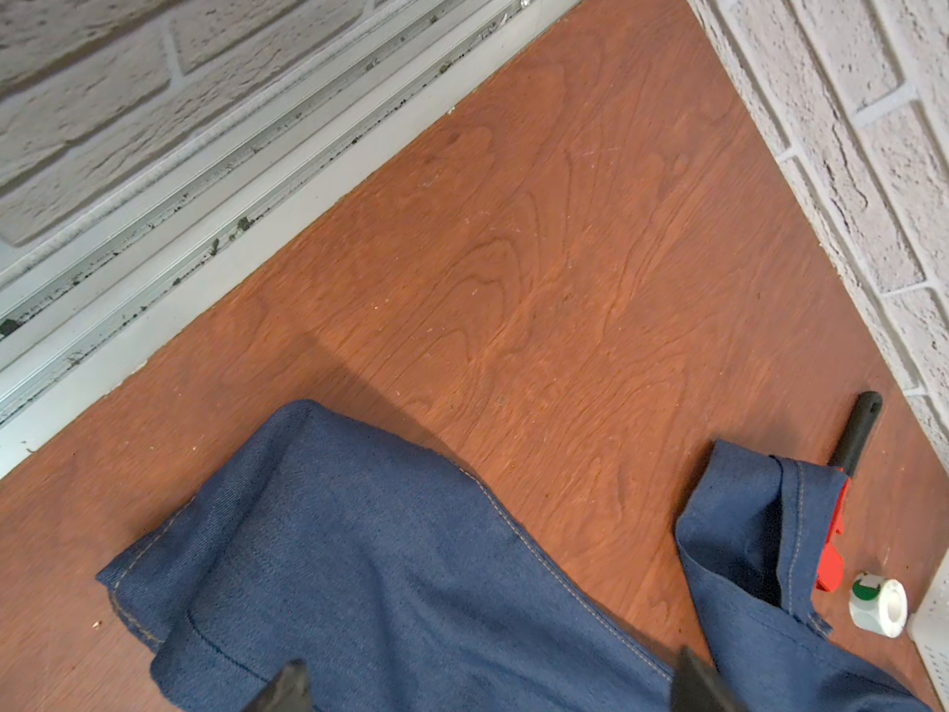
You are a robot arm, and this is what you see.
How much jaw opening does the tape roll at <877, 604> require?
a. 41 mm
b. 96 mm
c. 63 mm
c
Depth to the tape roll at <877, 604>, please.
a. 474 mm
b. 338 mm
a
